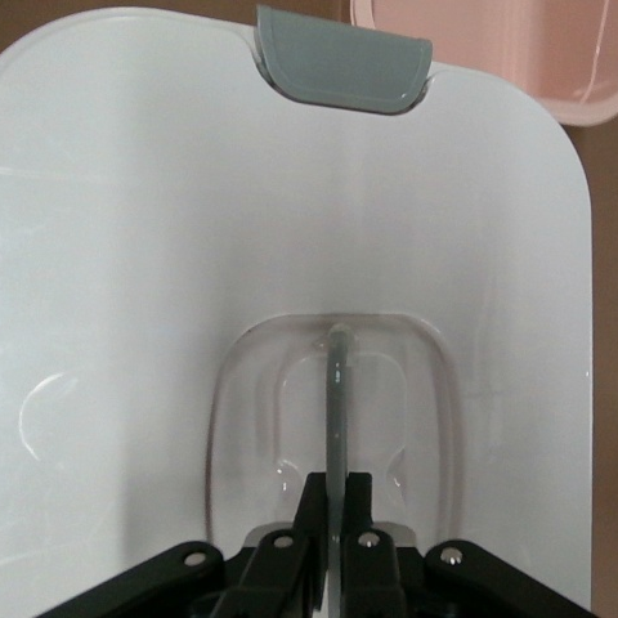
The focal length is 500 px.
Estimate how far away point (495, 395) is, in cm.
19.8
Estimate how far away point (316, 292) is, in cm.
18.7
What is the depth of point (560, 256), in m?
0.197
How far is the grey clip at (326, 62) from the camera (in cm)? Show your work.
Real size ≈ 6.0 cm
Opposite edges: (261, 49), (423, 83)
Apparent size = √((423 − 261)² + (83 − 49)²) = 166 px
Distance = focal length × real size / apparent size = 500 × 6.0 / 166 = 18.1 cm
